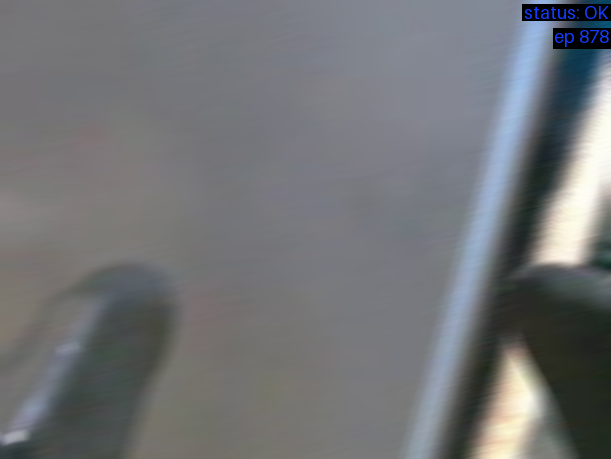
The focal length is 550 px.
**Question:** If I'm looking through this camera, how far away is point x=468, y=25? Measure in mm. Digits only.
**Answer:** 223

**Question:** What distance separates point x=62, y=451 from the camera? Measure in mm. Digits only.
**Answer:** 62

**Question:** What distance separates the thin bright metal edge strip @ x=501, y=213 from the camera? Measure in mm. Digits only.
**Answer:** 230

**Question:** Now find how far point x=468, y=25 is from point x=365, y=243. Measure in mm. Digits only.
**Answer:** 101

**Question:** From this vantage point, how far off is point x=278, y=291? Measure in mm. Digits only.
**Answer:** 256

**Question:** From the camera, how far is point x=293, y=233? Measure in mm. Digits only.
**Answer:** 250

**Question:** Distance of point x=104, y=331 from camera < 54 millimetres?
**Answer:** No

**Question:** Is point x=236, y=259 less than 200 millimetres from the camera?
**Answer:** No

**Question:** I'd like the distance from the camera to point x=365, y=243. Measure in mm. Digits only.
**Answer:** 244

